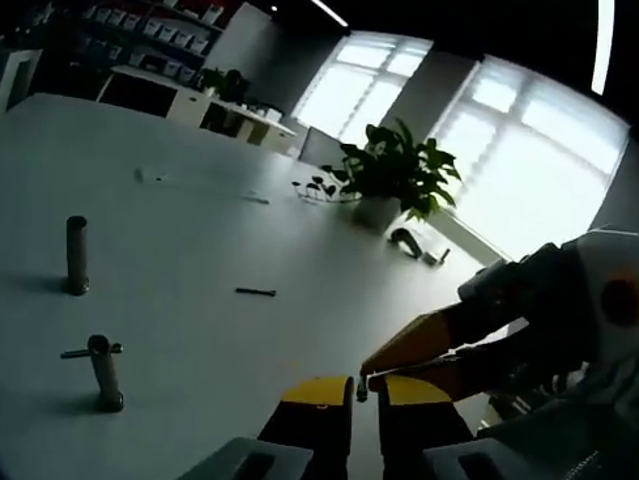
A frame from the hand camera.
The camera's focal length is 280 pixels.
(1) Does the loose cotter pin at (x=256, y=292) lie beyond 20 centimetres of the camera? Yes or no?
Solution: Yes
(2) Camera distance of the spot at (x=269, y=188) in centimetres? Use a full sentence.
Solution: The camera is separated from the spot at (x=269, y=188) by 69.7 centimetres.
(3) The spot at (x=251, y=199) — depth in centimetres? Use a full sentence.
Solution: The photo places the spot at (x=251, y=199) at a depth of 57.2 centimetres.
